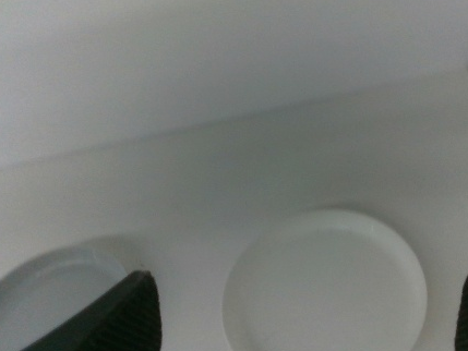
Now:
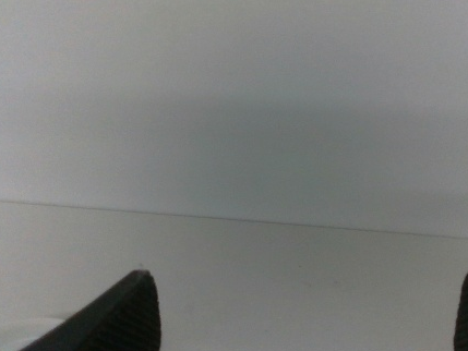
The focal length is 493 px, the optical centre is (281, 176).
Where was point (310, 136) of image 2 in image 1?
[237, 12]
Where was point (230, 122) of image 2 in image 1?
[158, 21]
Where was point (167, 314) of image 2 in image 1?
[160, 212]
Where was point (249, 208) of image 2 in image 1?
[207, 103]
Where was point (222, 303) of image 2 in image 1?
[205, 189]
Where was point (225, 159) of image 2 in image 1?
[167, 61]
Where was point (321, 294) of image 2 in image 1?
[291, 155]
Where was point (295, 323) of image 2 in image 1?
[273, 185]
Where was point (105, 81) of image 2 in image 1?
[26, 16]
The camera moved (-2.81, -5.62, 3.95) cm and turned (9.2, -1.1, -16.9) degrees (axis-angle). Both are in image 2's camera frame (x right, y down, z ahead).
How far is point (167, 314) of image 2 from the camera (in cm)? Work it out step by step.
In image 1: (160, 212)
Lens distortion: small
Corrected for the turn = (160, 212) rotated by (-9.2, 1.1, 16.9) degrees = (151, 255)
Shift in y = 255 − 314 = -59 px
Pixels from centre = 255 − 176 = 79 px
Depth = (focal length × move down − pixels from centre × move ahead) ÷ shift = (493 × (-5.62) − 79 × 3.95) ÷ (-59) = (-2770.66 − 312.05) ÷ (-59) = -3082.71 ÷ (-59) = 52.2 cm
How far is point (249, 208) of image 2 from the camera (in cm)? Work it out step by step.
In image 1: (207, 103)
Lens distortion: small
Corrected for the turn = (207, 103) rotated by (-9.2, 1.1, 16.9) degrees = (230, 165)
Shift in y = 165 − 208 = -43 px
Pixels from centre = 165 − 176 = -11 px
Depth = (focal length × move down − pixels from centre × move ahead) ÷ shift = (493 × (-5.62) − (-11) × 3.95) ÷ (-43) = (-2770.66 − (-43.45)) ÷ (-43) = -2727.21 ÷ (-43) = 63.4 cm
